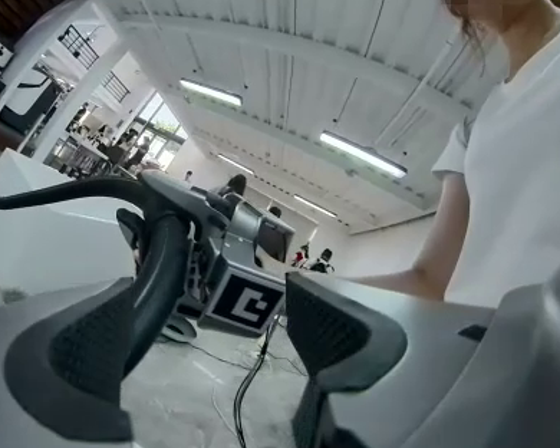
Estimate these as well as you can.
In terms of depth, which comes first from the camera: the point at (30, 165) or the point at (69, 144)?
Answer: the point at (30, 165)
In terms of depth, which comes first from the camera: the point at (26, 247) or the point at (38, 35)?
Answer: the point at (26, 247)
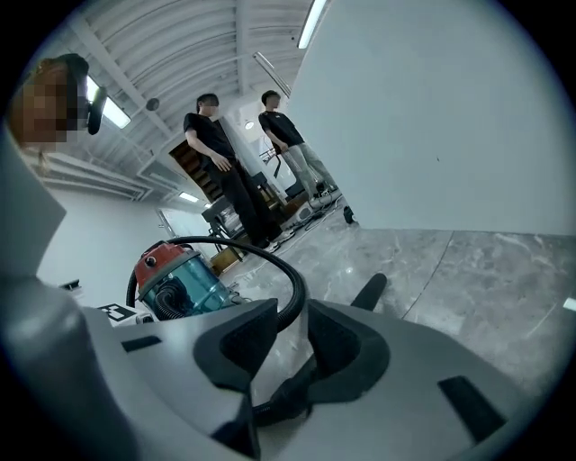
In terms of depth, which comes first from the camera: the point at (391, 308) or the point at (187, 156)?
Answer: the point at (391, 308)
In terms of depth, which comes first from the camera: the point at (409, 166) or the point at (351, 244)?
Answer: the point at (409, 166)
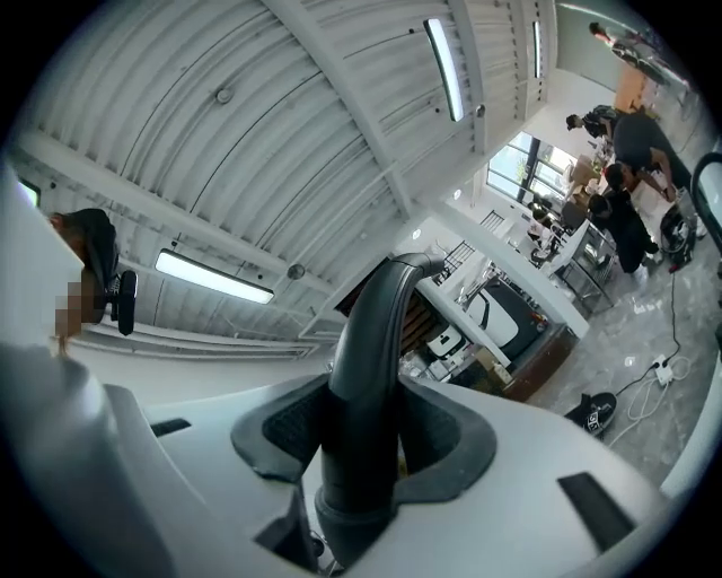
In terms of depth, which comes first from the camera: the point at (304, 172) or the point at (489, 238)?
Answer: the point at (304, 172)
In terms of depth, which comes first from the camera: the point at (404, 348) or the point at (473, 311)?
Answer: the point at (473, 311)
